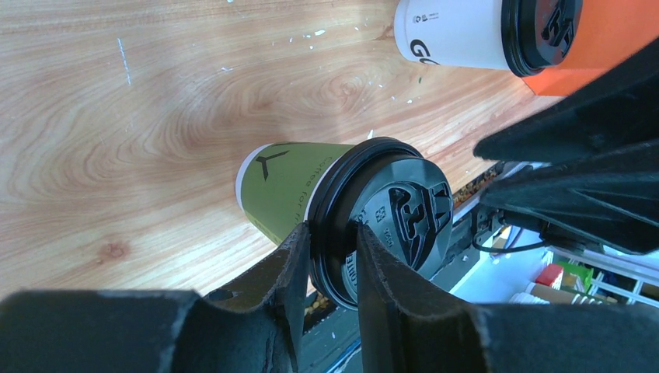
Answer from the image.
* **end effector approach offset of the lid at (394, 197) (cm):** 1.7
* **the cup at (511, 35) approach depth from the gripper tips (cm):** 13.5
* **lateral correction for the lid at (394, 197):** right
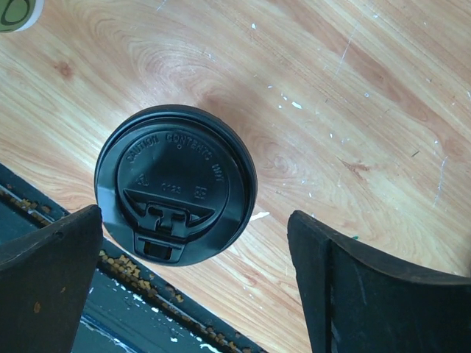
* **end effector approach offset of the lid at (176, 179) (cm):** 2.0
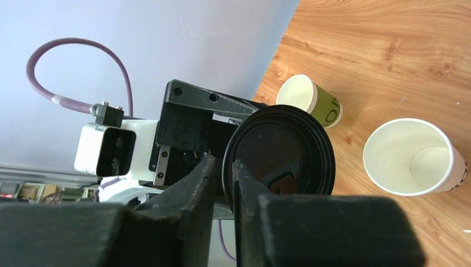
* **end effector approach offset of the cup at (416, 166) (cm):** 10.1
